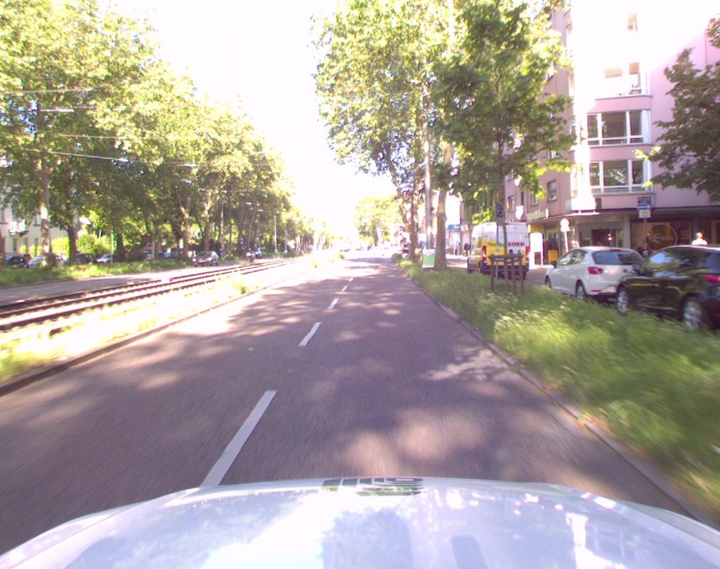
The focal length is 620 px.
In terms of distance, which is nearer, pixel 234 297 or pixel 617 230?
pixel 234 297

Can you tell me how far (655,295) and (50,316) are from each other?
44.7ft

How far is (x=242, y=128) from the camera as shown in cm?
6351

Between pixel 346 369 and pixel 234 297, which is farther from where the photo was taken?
pixel 234 297

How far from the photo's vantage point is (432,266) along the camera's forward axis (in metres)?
29.0

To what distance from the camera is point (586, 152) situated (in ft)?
117

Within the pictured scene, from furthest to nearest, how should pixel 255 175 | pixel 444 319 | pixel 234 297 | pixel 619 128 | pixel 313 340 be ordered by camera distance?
pixel 255 175, pixel 619 128, pixel 234 297, pixel 444 319, pixel 313 340

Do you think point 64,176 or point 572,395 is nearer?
point 572,395

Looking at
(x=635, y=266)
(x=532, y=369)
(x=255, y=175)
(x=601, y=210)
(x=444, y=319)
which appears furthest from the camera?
(x=255, y=175)

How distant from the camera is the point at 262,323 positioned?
12502 mm

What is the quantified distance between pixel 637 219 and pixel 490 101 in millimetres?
26504

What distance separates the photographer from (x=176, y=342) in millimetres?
10024

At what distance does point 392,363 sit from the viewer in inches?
315

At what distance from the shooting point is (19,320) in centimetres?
1500

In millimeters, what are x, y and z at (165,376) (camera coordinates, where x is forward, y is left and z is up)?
(7522, 2319, -1067)

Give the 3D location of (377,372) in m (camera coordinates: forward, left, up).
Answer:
(7.47, -0.21, -1.01)

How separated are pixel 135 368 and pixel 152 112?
3253 centimetres

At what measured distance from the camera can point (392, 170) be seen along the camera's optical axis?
43423 millimetres

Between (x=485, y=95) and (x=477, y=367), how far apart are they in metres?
7.60

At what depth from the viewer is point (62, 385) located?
7.09 m

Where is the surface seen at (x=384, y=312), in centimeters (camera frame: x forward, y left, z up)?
(1403, -57, -61)

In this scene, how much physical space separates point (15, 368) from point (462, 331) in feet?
22.2

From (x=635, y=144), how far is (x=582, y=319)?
29984 millimetres
